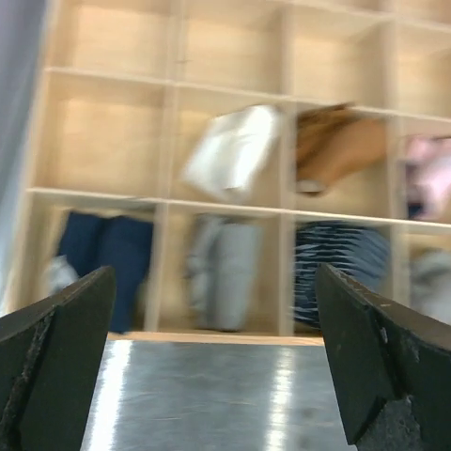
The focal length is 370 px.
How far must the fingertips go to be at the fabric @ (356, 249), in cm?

22.2

